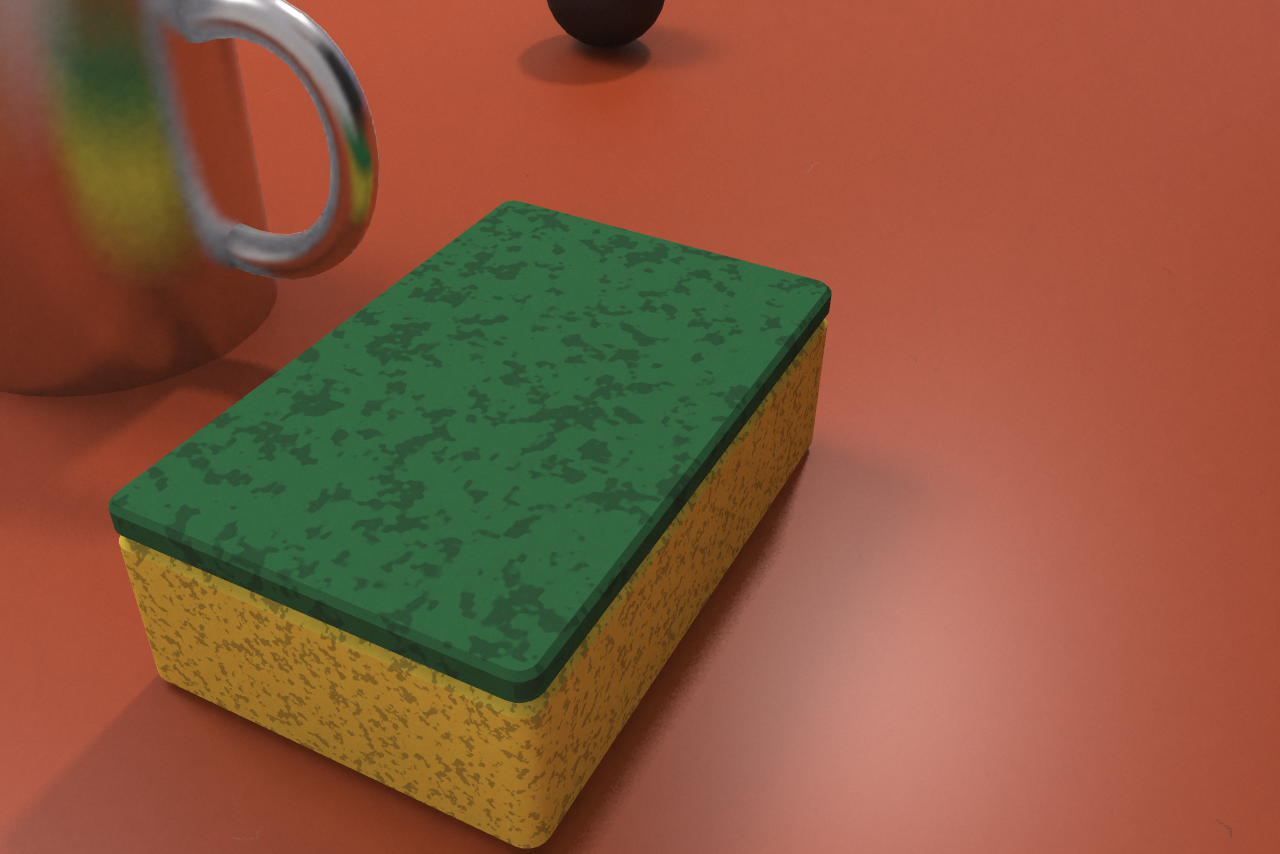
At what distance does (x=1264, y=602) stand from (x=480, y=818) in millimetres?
147

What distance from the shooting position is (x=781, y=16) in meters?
0.476

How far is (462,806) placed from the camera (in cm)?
18.3

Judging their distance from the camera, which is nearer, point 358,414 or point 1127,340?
point 358,414

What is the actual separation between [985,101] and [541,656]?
1.028ft

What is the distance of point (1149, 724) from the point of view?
206mm

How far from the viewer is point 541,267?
243 mm

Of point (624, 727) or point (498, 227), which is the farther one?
point (498, 227)

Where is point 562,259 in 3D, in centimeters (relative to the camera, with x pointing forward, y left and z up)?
(24.6, 1.5, 3.3)

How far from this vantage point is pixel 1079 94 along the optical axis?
421 millimetres

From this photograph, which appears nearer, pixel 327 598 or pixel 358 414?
pixel 327 598

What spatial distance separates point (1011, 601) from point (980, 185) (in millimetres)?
173

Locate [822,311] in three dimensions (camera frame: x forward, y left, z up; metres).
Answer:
(0.237, -0.034, 0.022)

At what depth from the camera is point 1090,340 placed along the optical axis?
29.9 centimetres

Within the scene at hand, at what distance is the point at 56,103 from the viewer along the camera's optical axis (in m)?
0.235

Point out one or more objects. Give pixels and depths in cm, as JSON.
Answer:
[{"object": "mug", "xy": [154, 186], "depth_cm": 25.4}]

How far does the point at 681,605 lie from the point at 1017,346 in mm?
129

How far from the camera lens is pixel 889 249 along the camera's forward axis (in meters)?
0.332
